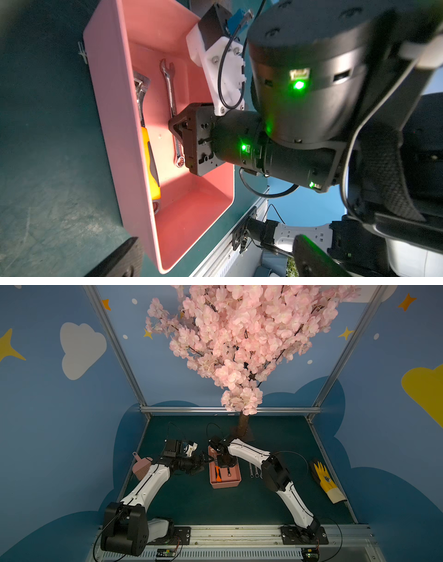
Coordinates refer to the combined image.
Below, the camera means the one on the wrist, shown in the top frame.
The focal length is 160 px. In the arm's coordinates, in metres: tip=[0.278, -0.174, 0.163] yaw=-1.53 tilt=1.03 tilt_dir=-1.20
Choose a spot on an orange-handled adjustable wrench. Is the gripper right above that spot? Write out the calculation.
Orange-handled adjustable wrench: pixel (149, 148)
Where the gripper would land: (141, 193)
Gap right in the image ≈ 0.044 m
Gap up in the image ≈ 0.023 m
Image right, in the arm's axes = (cos(yaw), sin(yaw)) = (cos(-1.53), sin(-1.53)) = (0.041, -0.999)
Image up, in the arm's axes = (-sin(yaw), cos(yaw)) = (0.999, 0.041)
Move = gap right * image right + gap up * image up = 0.044 * (0.041, -0.999) + 0.023 * (0.999, 0.041) = (0.025, -0.043) m
Target = tip + move = (0.278, -0.174) + (0.025, -0.043) = (0.303, -0.217) m
Length of the move = sqrt(0.025^2 + (-0.043)^2) = 0.050 m
Lined up (within 0.02 m)? 0.050 >= 0.02, so no
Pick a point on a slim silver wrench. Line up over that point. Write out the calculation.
Slim silver wrench: pixel (170, 95)
Where the gripper would land: (141, 193)
Gap right in the image ≈ 0.089 m
Gap up in the image ≈ 0.088 m
Image right, in the arm's axes = (cos(yaw), sin(yaw)) = (cos(-1.53), sin(-1.53)) = (0.041, -0.999)
Image up, in the arm's axes = (-sin(yaw), cos(yaw)) = (0.999, 0.041)
Move = gap right * image right + gap up * image up = 0.089 * (0.041, -0.999) + 0.088 * (0.999, 0.041) = (0.092, -0.085) m
Target = tip + move = (0.278, -0.174) + (0.092, -0.085) = (0.370, -0.259) m
Length of the move = sqrt(0.092^2 + (-0.085)^2) = 0.125 m
Lined up already (within 0.02 m)? 0.125 >= 0.02, so no
